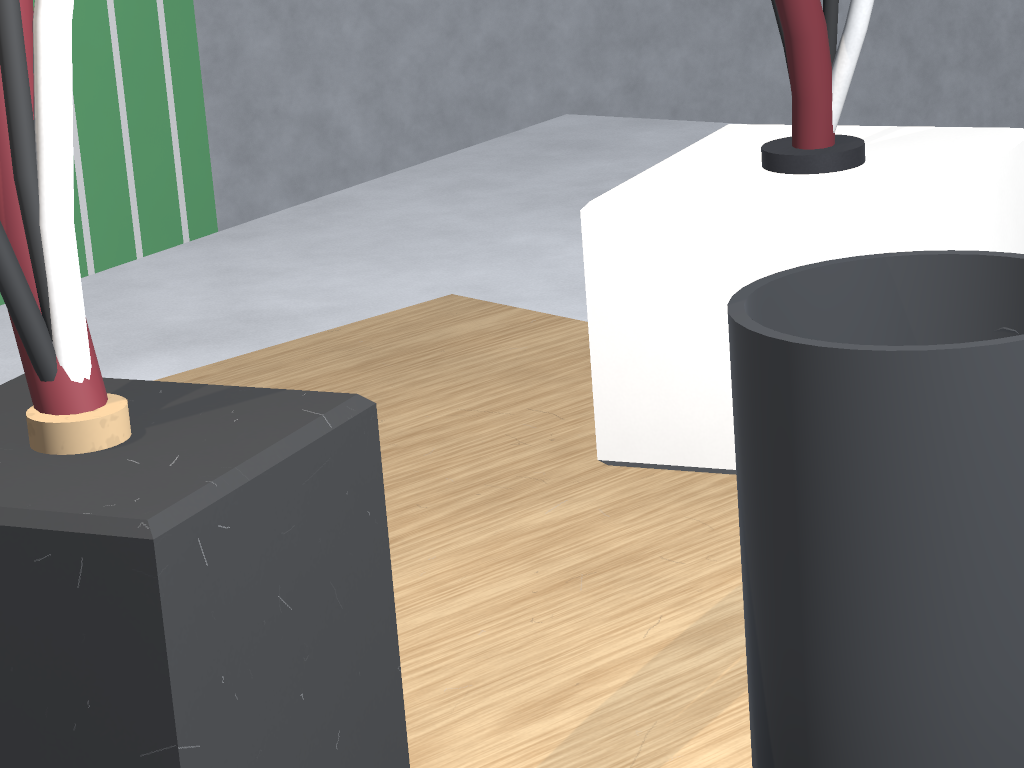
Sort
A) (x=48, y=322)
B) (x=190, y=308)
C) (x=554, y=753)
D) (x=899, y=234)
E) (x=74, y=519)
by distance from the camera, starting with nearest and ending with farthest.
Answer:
(x=74, y=519) < (x=48, y=322) < (x=554, y=753) < (x=899, y=234) < (x=190, y=308)

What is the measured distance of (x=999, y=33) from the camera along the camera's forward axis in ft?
15.448

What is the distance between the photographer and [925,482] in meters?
0.449

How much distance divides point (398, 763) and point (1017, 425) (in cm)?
11.7

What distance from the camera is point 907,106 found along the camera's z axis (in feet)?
15.226

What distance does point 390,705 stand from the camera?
1.410ft

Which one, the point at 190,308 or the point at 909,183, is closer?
the point at 909,183

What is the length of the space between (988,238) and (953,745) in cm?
25.6

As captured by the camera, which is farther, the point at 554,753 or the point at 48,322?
the point at 554,753

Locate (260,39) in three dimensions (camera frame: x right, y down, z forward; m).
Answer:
(-0.376, -0.516, 4.009)

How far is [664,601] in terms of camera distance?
0.599 m

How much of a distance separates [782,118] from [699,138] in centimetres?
343.7

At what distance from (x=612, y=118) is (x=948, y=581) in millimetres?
736

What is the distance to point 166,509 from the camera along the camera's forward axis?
14.59 inches

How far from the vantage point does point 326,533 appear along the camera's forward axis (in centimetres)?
40.8

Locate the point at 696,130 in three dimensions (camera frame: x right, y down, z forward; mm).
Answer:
(78, -107, 1133)

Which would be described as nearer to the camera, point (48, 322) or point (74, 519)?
point (74, 519)

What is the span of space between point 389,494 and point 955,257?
0.729ft

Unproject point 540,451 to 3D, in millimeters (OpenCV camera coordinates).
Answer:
(8, 18, 712)

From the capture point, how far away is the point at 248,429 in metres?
0.404

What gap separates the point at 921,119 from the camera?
4.662m

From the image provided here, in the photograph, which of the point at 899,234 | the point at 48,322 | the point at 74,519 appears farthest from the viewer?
the point at 899,234

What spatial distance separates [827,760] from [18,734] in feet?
0.506
